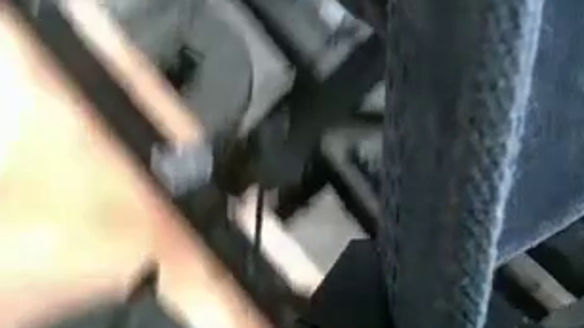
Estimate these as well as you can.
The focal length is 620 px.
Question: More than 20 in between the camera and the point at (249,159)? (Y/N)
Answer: Y

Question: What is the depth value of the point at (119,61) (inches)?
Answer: 36.4 in

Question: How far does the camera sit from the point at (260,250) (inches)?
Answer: 32.1 in

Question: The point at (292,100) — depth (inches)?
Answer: 28.0 in

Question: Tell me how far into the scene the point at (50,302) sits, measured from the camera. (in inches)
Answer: 21.7 in

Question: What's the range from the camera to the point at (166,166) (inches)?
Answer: 30.8 in

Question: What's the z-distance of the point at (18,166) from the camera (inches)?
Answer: 24.9 in

